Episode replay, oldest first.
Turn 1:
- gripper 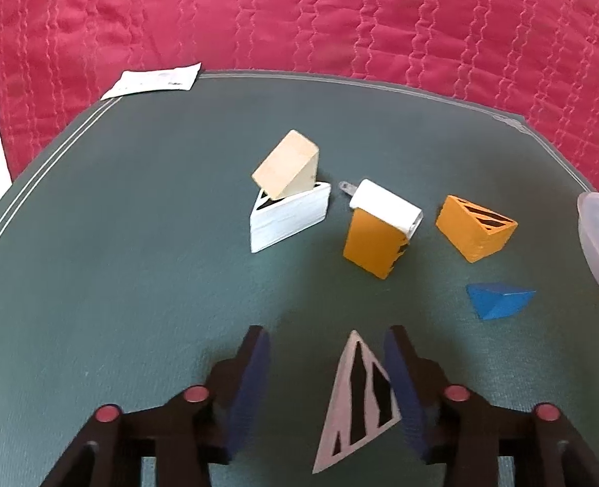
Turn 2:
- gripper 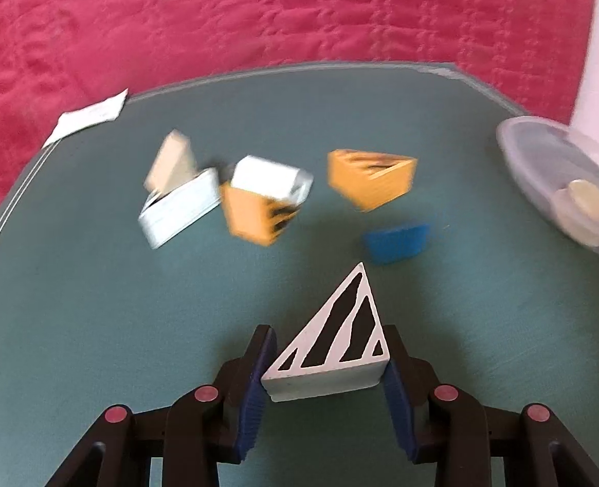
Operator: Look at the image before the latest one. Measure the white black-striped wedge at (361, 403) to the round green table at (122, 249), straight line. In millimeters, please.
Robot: About 169 millimetres.
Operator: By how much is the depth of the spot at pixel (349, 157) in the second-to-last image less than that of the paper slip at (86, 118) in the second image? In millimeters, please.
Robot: 123 millimetres.
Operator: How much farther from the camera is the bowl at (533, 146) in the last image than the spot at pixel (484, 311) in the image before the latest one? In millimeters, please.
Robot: 104 millimetres.
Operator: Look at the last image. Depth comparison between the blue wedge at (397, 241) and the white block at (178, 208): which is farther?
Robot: The white block.
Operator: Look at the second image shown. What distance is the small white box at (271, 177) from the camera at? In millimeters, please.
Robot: About 200 millimetres.
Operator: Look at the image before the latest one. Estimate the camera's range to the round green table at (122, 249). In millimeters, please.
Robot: About 184 millimetres.
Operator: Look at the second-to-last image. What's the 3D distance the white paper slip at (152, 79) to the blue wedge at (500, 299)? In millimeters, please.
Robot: About 515 millimetres.
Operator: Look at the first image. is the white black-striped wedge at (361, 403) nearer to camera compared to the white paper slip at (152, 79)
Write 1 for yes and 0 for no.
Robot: 1
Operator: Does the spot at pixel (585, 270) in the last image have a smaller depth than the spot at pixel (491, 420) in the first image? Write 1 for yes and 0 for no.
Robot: 0
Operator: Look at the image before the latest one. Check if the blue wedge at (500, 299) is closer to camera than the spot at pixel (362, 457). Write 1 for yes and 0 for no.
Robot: 0
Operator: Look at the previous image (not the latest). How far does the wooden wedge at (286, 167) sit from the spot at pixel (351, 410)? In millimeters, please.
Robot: About 134 millimetres.
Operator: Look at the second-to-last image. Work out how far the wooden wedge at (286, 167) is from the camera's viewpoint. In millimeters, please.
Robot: About 181 millimetres.
